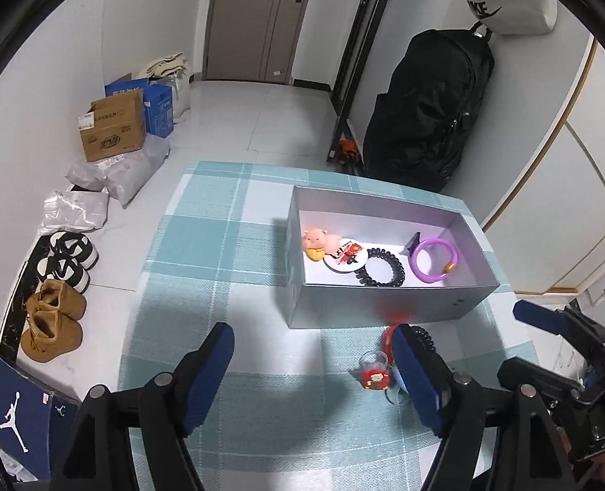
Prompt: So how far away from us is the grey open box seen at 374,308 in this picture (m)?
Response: The estimated depth of the grey open box seen at 374,308 from the camera is 0.171 m.

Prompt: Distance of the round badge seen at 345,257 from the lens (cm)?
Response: The camera sees the round badge seen at 345,257 at a depth of 23.0 cm.

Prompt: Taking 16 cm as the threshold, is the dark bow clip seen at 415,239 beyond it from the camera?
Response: Yes.

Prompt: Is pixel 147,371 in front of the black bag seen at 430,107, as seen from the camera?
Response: Yes.

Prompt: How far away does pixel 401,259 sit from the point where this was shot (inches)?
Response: Pixel 401,259 sits 10.1 in from the camera.

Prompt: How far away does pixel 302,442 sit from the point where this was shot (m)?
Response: The z-distance from the camera to pixel 302,442 is 0.129 m.

